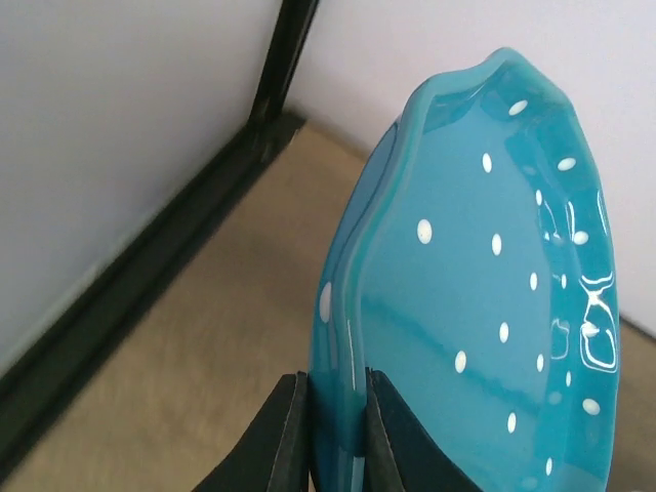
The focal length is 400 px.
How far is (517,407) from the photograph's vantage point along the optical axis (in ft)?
0.52

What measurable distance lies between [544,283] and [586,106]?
29.6cm

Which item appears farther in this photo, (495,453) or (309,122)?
(309,122)

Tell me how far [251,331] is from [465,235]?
0.761 ft

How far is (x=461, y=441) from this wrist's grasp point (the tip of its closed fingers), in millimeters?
62

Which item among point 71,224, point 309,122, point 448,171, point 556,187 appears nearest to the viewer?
point 448,171

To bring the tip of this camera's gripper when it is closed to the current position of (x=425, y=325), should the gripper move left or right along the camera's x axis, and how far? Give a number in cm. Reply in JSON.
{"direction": "right", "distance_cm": 2.7}

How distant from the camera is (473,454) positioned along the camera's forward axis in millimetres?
137

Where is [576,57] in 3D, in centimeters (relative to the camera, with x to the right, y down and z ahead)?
(22.0, -17.3, 35.8)

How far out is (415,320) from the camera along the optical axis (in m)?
0.12

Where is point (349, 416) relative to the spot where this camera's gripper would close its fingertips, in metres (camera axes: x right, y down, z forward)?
(0.002, -0.006, -0.026)

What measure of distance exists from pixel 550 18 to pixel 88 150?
1.255 feet

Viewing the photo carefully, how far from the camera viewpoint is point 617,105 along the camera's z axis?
14.65 inches

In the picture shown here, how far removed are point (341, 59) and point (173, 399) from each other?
377mm

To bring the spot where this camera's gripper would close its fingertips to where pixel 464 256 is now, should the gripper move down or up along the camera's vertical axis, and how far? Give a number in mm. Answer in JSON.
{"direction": "up", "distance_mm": 32}

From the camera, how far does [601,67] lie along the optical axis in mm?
356

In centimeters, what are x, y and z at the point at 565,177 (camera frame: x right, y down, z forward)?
(10.3, -3.2, 17.6)

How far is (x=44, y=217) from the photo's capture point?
9.81 inches

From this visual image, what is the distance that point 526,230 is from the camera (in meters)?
0.17

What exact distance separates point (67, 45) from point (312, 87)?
0.33 metres

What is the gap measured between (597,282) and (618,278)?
399 millimetres

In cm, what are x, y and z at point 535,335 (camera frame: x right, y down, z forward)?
(8.8, 3.7, 17.2)

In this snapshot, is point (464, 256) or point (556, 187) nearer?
point (464, 256)

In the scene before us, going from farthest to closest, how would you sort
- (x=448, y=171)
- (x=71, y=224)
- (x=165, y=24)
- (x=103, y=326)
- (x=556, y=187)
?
(x=103, y=326)
(x=71, y=224)
(x=165, y=24)
(x=556, y=187)
(x=448, y=171)

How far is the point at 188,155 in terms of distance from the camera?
15.70 inches

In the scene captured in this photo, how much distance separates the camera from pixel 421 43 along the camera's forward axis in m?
0.40

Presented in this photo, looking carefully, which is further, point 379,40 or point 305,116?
point 305,116
